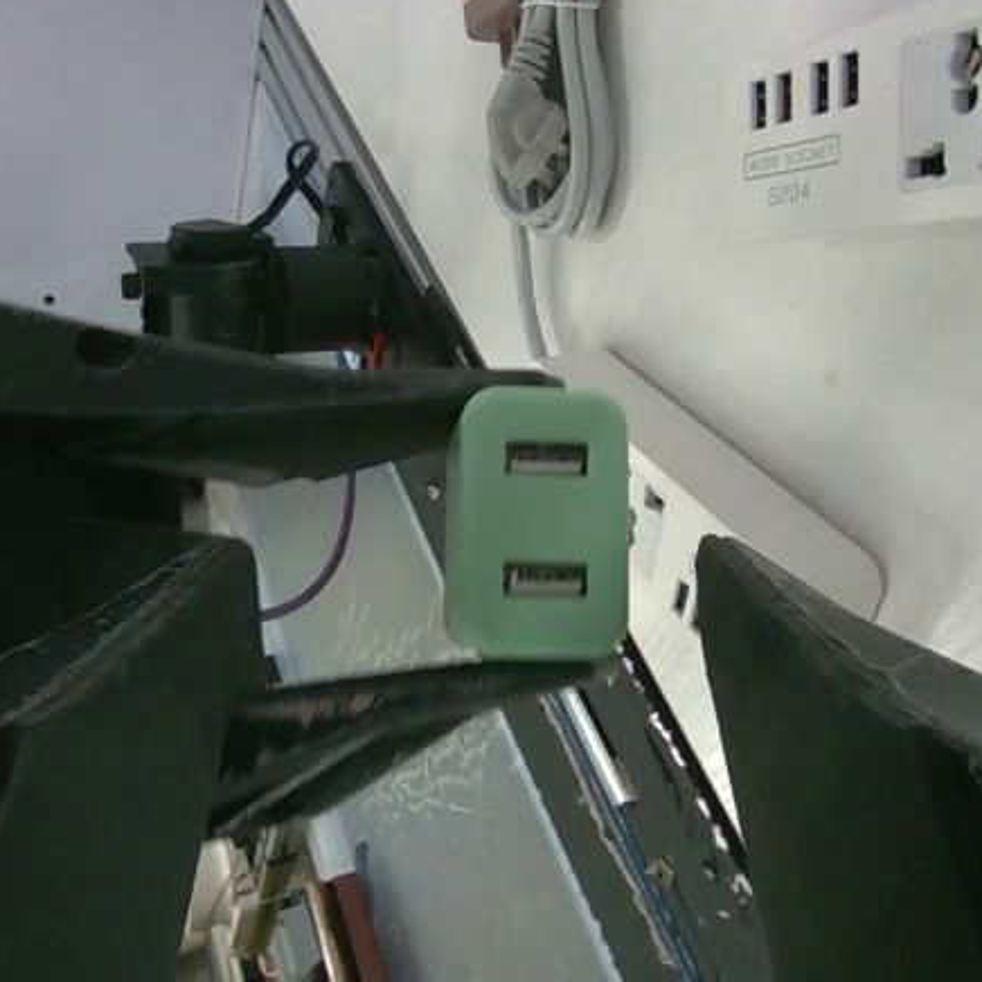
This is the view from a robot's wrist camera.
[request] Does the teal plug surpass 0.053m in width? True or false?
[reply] False.
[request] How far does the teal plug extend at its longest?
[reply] About 0.040m.
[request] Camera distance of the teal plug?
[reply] About 0.145m.
